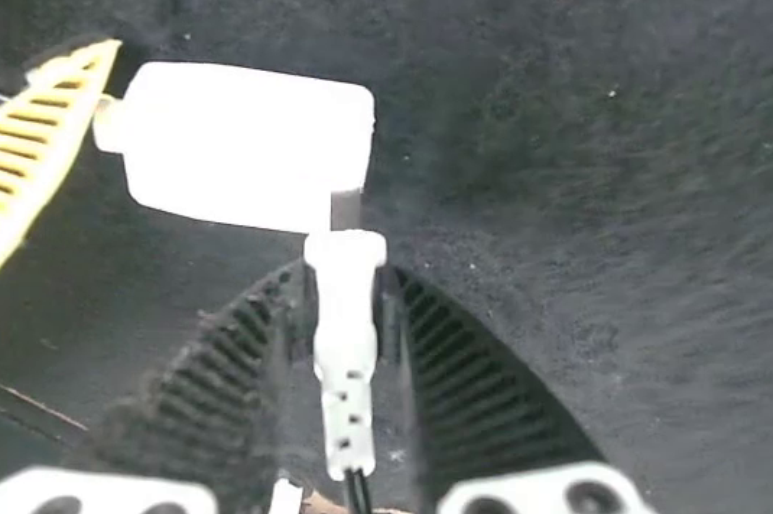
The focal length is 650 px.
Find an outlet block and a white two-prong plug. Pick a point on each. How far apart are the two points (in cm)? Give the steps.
Outlet block: at (247, 145), depth ≈ 12.9 cm
White two-prong plug: at (347, 357), depth ≈ 12.2 cm
Offset across the image ≈ 4.5 cm
Depth offset = 12.9 − 12.2 = 0.7 cm
Distance = √(offset across the image² + depth offset²) = √(4.5² + 0.7²) = 4.6 cm
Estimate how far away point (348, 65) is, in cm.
13.6
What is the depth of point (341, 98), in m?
0.133
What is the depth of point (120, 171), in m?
0.161
